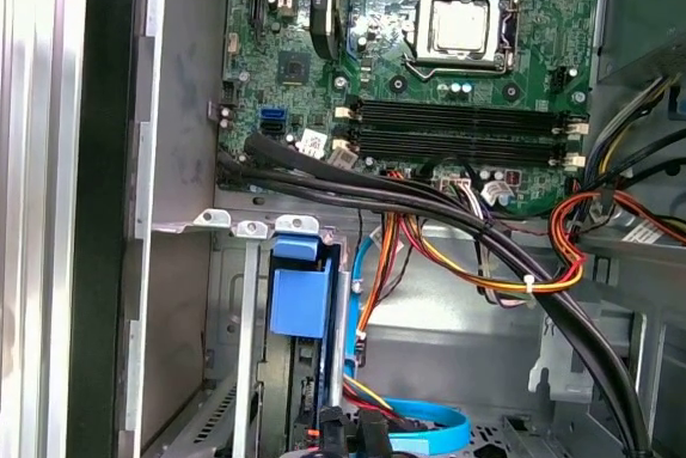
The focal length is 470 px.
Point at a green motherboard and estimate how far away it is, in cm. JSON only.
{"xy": [276, 71], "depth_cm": 32.4}
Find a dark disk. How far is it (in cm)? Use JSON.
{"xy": [398, 84], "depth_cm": 31.8}
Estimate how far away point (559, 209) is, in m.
0.289
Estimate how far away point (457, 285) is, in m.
0.341
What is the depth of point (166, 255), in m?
0.266
